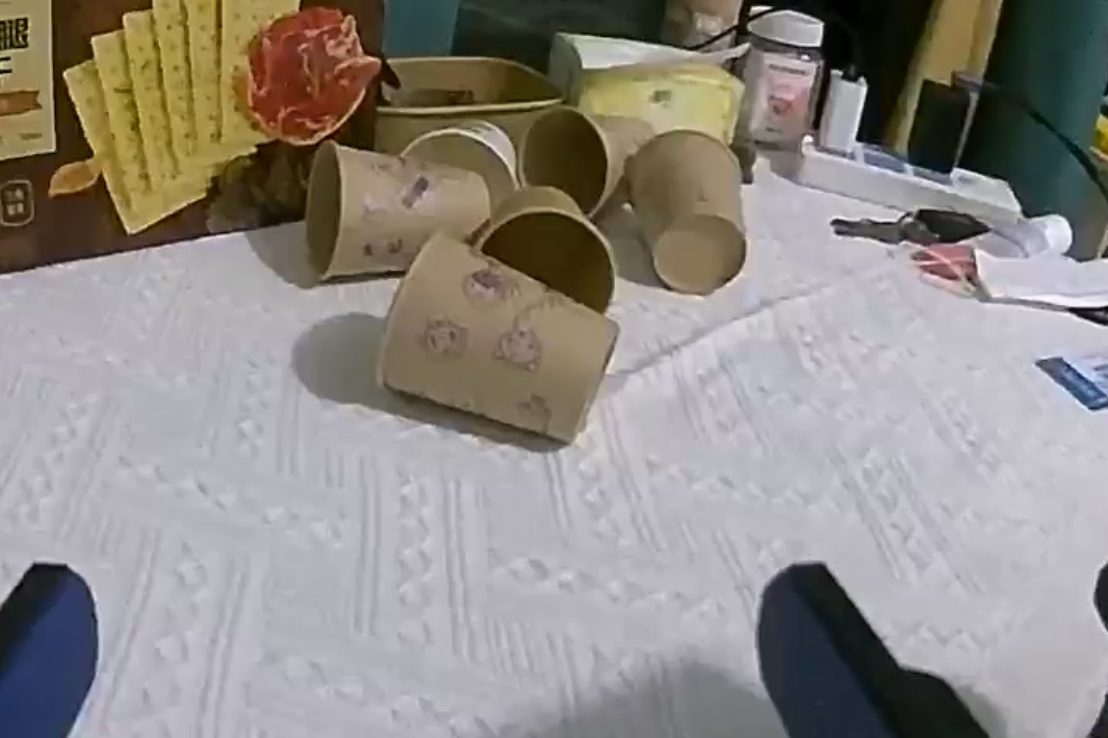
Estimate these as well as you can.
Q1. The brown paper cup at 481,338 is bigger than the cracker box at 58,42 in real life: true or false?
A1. false

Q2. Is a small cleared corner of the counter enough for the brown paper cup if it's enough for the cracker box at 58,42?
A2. yes

